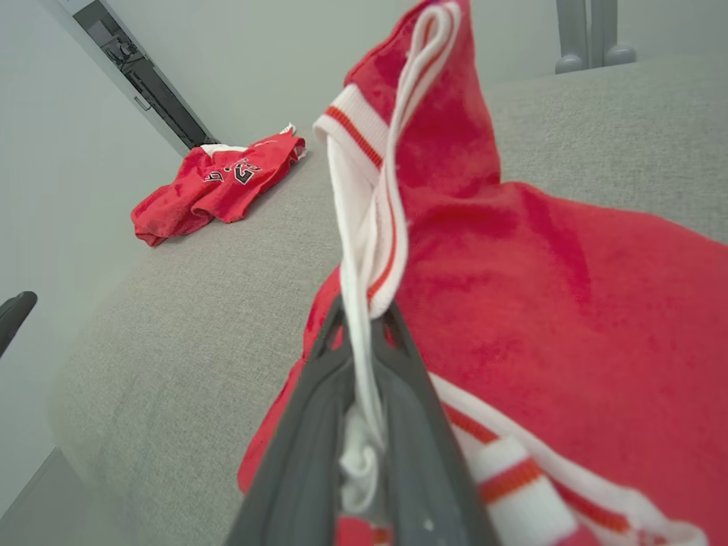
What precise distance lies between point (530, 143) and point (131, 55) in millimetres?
1119

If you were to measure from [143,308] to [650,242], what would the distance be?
434 mm

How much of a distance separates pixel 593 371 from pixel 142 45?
1.22m

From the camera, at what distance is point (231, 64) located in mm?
871

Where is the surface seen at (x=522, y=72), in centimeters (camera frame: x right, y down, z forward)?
(26.4, -33.4, 62.6)

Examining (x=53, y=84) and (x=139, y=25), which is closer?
(x=53, y=84)

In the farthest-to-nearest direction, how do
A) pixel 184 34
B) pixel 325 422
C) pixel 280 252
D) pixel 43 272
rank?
pixel 184 34
pixel 43 272
pixel 280 252
pixel 325 422

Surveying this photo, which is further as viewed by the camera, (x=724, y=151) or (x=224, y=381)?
(x=224, y=381)

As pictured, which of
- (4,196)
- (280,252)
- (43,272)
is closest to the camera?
(280,252)

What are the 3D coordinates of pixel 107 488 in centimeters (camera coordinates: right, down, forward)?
(-20.6, 17.4, 28.7)

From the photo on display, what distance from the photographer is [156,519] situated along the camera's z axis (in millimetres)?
245

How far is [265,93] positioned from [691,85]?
2.815 feet

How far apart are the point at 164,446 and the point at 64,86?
79.9 centimetres

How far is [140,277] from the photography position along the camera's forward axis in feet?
1.47

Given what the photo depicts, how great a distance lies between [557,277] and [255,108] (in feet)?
3.16

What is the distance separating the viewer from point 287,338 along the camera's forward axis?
0.26 metres

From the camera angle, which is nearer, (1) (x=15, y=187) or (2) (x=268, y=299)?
(2) (x=268, y=299)

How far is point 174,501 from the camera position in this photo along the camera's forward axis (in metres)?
0.24

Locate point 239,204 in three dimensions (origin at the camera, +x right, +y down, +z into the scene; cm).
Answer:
(-13.6, -7.5, 40.5)

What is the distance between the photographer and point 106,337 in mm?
401

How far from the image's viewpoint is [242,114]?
99.6 centimetres

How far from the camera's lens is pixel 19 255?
0.69 meters

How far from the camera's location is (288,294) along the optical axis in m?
0.29
